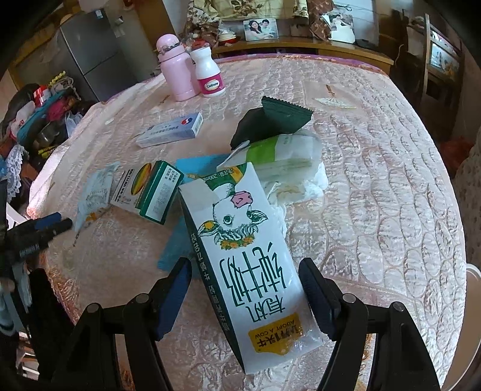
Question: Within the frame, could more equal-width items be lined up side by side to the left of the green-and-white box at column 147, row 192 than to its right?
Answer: No.

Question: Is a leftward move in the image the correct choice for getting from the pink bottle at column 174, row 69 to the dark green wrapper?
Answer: No.

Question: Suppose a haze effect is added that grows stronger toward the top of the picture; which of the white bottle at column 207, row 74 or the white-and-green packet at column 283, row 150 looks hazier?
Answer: The white bottle.

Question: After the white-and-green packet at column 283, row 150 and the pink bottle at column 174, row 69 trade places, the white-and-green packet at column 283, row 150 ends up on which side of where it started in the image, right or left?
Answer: Left.

